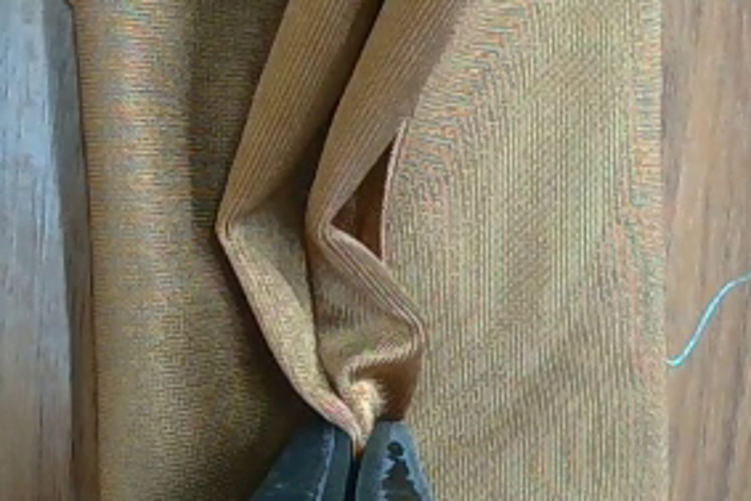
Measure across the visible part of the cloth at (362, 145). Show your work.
Actual size ~ 8.5 cm
Edge pixels: (86, 145), (659, 145)
Size in pixels = 659 - 86 = 573 px
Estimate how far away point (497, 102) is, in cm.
14.8
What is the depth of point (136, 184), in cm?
13.2
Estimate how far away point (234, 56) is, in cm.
13.7
